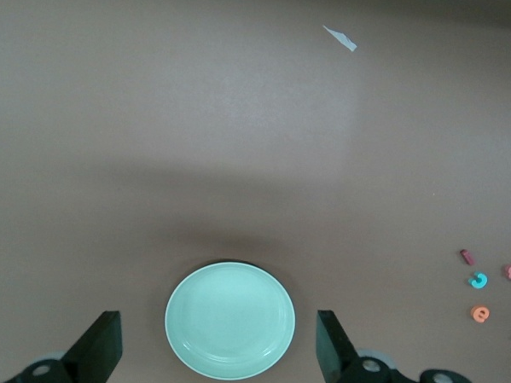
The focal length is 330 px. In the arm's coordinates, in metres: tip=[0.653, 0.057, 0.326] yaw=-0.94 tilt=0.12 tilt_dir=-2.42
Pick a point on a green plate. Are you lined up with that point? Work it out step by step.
Green plate: pixel (229, 313)
Spot straight below the gripper: (231, 189)
Offset right in the picture ~ -0.007 m
Offset up in the picture ~ -0.198 m
Picture right, in the arm's axes = (cos(yaw), sin(yaw)) = (cos(-0.94), sin(-0.94)) = (0.590, -0.808)
Picture up, in the arm's axes = (-sin(yaw), cos(yaw)) = (0.808, 0.590)
Move = offset right * picture right + offset up * picture up = -0.007 * (0.590, -0.808) + (-0.198) * (0.808, 0.590) = (-0.164, -0.111) m
Target = tip + move = (0.653, 0.057) + (-0.164, -0.111) = (0.489, -0.054) m
Distance to move = sqrt((-0.164)**2 + (-0.111)**2) = 0.198 m
Lined up (within 0.02 m)? 0.198 >= 0.02, so no
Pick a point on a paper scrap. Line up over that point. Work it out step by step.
Paper scrap: pixel (339, 36)
Spot straight below the gripper: (231, 189)
Offset right in the picture ~ 0.155 m
Offset up in the picture ~ 0.211 m
Picture right, in the arm's axes = (cos(yaw), sin(yaw)) = (cos(-0.94), sin(-0.94)) = (0.590, -0.808)
Picture up, in the arm's axes = (-sin(yaw), cos(yaw)) = (0.808, 0.590)
Move = offset right * picture right + offset up * picture up = 0.155 * (0.590, -0.808) + 0.211 * (0.808, 0.590) = (0.262, -0.001) m
Target = tip + move = (0.653, 0.057) + (0.262, -0.001) = (0.915, 0.056) m
Distance to move = sqrt(0.262**2 + (-0.001)**2) = 0.262 m
Lined up before moving (within 0.02 m)? 0.262 >= 0.02, so no
